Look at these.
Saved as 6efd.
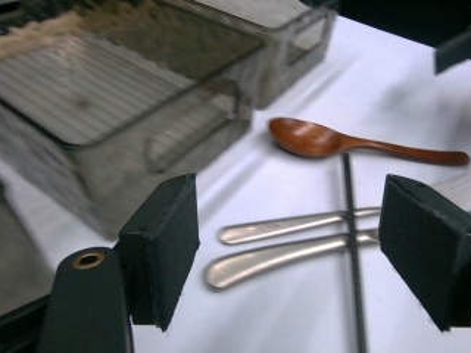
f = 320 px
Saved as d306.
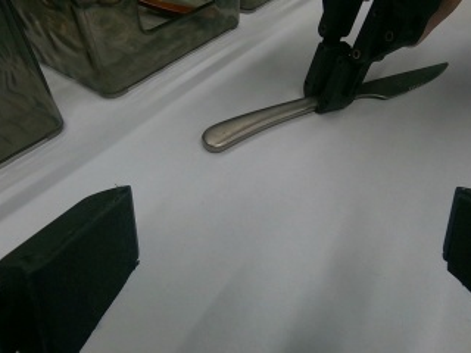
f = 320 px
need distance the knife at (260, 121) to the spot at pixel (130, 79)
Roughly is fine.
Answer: 0.09 m
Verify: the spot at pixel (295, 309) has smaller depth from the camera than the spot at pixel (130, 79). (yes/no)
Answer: yes
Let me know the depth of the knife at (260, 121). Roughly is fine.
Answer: 0.20 m
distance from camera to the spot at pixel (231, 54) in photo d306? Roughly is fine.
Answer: 0.26 m
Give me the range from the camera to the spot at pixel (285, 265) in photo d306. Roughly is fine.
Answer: 0.14 m
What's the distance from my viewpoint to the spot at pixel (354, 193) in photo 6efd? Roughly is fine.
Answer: 0.22 m
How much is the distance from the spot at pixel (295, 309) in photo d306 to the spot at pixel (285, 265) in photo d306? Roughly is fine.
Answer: 0.02 m
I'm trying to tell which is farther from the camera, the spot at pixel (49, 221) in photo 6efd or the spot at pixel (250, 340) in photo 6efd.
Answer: the spot at pixel (49, 221) in photo 6efd
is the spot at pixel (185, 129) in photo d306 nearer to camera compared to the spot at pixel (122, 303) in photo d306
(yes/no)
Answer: no
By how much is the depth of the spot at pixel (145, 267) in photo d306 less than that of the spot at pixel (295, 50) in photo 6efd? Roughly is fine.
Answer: 0.15 m
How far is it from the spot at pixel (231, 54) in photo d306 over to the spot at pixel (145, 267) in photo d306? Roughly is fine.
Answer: 0.19 m
